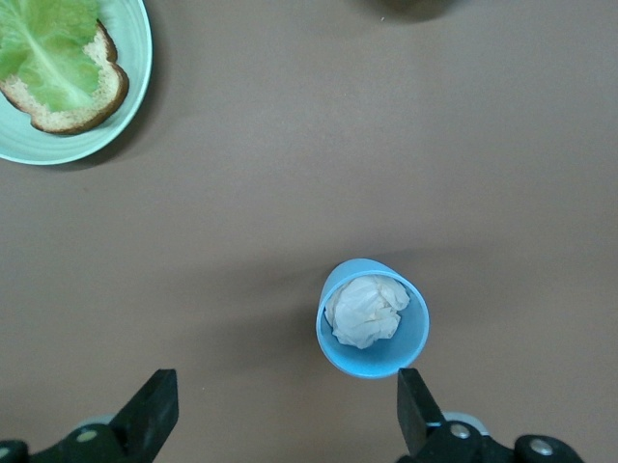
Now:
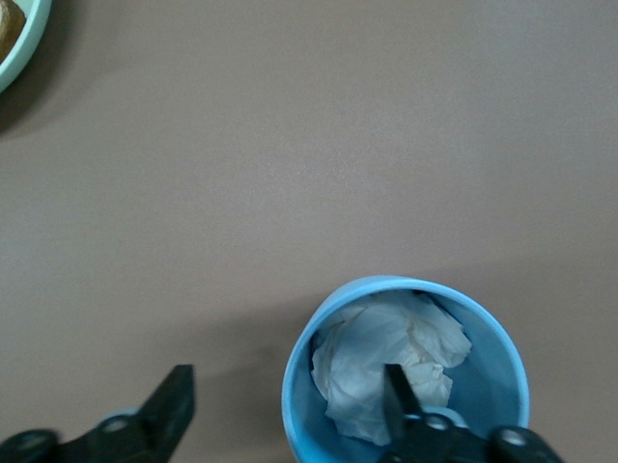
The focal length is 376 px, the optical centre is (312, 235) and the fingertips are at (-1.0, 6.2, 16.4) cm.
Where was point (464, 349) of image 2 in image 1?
[406, 301]
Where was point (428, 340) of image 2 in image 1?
[389, 296]
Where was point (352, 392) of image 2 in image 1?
[346, 323]
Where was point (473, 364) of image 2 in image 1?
[410, 311]
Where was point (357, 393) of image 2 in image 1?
[349, 323]
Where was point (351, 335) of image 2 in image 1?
[346, 292]
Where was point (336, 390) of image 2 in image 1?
[338, 321]
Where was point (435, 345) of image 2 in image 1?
[392, 298]
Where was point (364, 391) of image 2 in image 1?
[353, 322]
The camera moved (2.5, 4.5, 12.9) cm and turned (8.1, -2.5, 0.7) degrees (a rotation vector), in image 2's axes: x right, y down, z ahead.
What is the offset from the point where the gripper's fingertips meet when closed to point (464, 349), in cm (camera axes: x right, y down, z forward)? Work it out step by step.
Match in image 1: (406, 301)
Lens distortion: small
Without the rotation = (406, 301) rotated by (-8.1, 2.5, -0.7) degrees = (429, 357)
Shift in x = 429 − 464 = -35 px
Pixels from centre = 429 − 312 = 117 px
Depth = (focal length × move right − pixels from centre × move ahead) / shift = (376 × 2.5 − 117 × 12.9) / (-35) = (940 − 1509.3) / (-35) = -569.3 / (-35) = 16.3 cm
Right of the camera = (x − centre x) × depth / focal length = (464 − 312) × 16.3 / 376 = 6.6 cm
Down from the camera = (y − centre y) × depth / focal length = (349 − 235) × 16.3 / 376 = 4.9 cm
From the fingertips = (right, down, depth) − fingertips = (6.6, 4.9, 16.3) − (-1.0, 6.2, 16.4) = (7.6, -1.3, -0.1) cm
Is that point where the fingertips would close? no
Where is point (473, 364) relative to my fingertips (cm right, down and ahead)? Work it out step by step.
Match in image 1: (410, 311)
Lens distortion: small
Without the rotation = (410, 311) rotated by (-8.1, 2.5, -0.7) degrees = (433, 368)
Shift in x = 433 − 473 = -40 px
Pixels from centre = 433 − 312 = 121 px
Depth = (focal length × move right − pixels from centre × move ahead) / shift = (376 × 2.5 − 121 × 12.9) / (-40) = (940 − 1560.9) / (-40) = -620.9 / (-40) = 15.5 cm
Right of the camera = (x − centre x) × depth / focal length = (473 − 312) × 15.5 / 376 = 6.6 cm
Down from the camera = (y − centre y) × depth / focal length = (364 − 235) × 15.5 / 376 = 5.3 cm
From the fingertips = (right, down, depth) − fingertips = (6.6, 5.3, 15.5) − (-1.0, 6.2, 16.4) = (7.6, -0.9, -0.9) cm
Is that point where the fingertips would close? no
